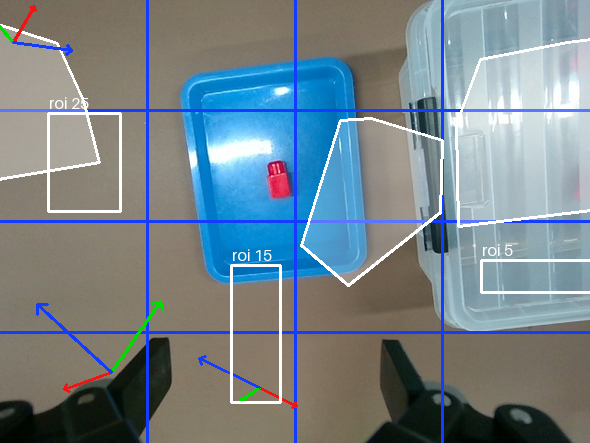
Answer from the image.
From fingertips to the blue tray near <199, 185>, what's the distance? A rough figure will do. Approx. 45 cm
